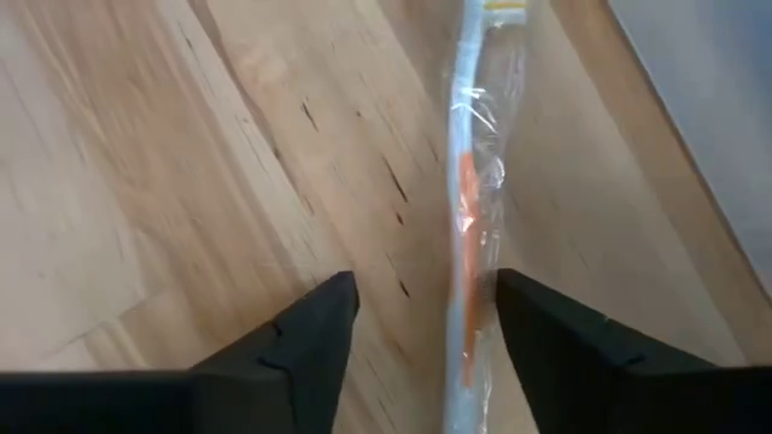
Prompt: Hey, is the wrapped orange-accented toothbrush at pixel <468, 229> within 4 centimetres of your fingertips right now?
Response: Yes

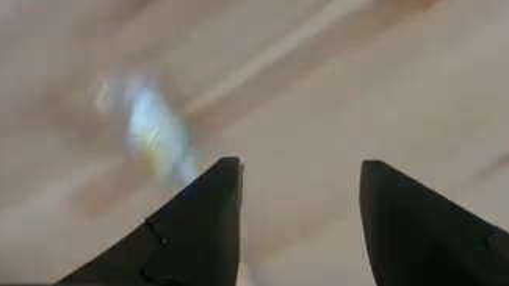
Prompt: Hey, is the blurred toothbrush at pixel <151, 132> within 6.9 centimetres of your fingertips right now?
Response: No

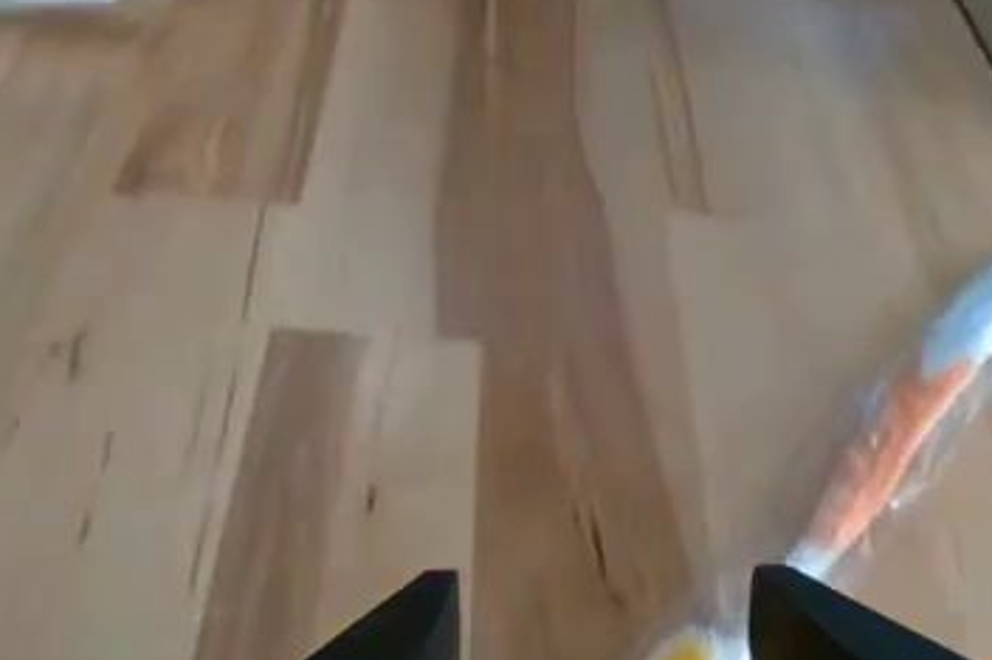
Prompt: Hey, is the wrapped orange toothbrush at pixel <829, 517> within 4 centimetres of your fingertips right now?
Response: No

